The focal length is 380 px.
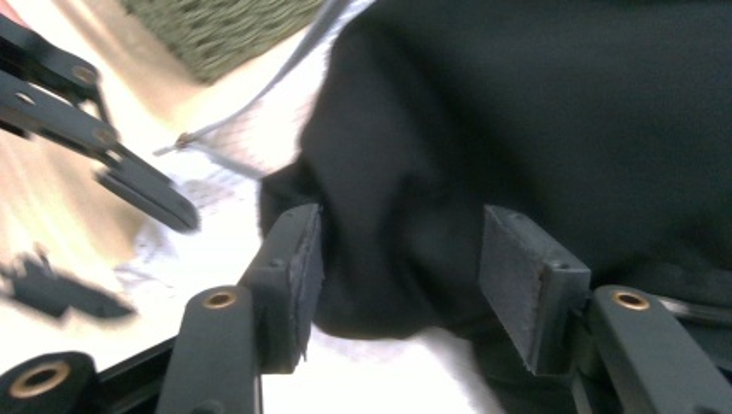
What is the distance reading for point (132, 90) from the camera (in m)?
0.227

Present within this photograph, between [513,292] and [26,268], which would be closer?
[513,292]

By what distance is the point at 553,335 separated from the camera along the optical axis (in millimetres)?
70

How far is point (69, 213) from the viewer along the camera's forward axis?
0.629 ft

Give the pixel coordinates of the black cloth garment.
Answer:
(536, 130)

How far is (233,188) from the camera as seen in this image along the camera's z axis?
7.56 inches

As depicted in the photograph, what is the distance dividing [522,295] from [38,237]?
224mm

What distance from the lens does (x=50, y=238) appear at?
0.609 feet

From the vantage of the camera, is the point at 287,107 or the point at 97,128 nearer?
the point at 97,128

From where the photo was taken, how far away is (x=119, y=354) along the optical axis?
0.161 m

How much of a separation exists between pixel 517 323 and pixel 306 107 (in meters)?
0.167

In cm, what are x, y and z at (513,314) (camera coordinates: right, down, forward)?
(3.2, 2.4, 8.2)

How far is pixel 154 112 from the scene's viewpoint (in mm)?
219

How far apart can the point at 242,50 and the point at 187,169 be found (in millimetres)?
83

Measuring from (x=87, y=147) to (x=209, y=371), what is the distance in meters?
0.128

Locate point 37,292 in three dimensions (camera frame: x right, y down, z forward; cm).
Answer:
(-11.2, 2.9, 12.7)

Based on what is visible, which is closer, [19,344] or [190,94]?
[19,344]

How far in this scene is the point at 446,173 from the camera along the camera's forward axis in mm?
160
